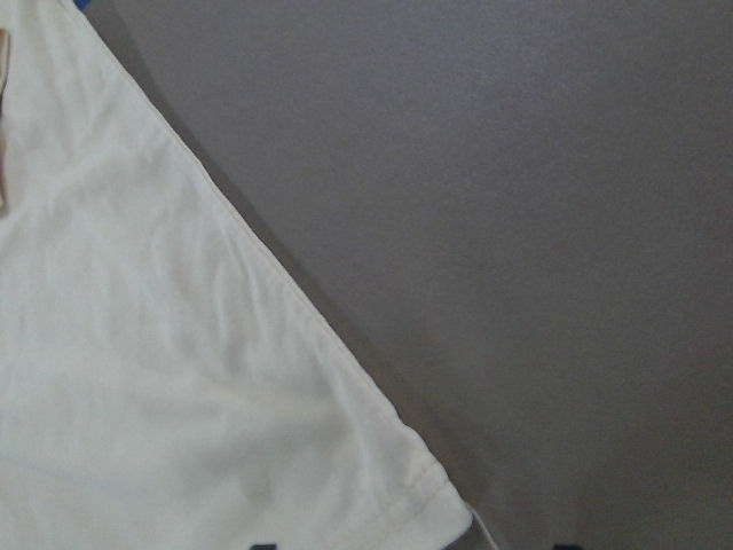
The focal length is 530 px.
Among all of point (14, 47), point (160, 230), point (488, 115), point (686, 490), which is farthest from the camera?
point (14, 47)

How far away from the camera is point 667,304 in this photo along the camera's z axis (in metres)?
0.145

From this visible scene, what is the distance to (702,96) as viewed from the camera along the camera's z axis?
0.146m

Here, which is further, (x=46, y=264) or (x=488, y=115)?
(x=46, y=264)

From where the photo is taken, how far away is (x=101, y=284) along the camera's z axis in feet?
0.717

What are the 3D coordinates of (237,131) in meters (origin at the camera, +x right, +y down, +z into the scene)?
(-0.050, -0.054, 0.202)

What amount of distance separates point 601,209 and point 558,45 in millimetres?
52

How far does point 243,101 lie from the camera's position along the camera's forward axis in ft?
0.662

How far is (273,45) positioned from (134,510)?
184 millimetres

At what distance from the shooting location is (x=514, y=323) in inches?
6.27

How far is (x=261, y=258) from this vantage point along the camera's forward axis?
0.192m

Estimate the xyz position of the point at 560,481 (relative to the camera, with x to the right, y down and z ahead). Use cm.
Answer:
(5.5, 6.0, 15.1)

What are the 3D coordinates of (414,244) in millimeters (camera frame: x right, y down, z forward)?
(15, -9, 173)

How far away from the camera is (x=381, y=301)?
0.575 ft

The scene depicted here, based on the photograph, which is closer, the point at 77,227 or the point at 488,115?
the point at 488,115

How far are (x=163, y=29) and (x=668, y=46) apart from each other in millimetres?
188

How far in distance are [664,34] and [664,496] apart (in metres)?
0.128

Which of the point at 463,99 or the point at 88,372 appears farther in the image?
the point at 88,372

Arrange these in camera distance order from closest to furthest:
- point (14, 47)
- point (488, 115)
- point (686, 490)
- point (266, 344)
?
point (686, 490), point (488, 115), point (266, 344), point (14, 47)

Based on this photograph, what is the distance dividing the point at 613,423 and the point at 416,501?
0.207 ft

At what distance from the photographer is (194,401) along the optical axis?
0.650ft

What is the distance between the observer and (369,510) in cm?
17.0
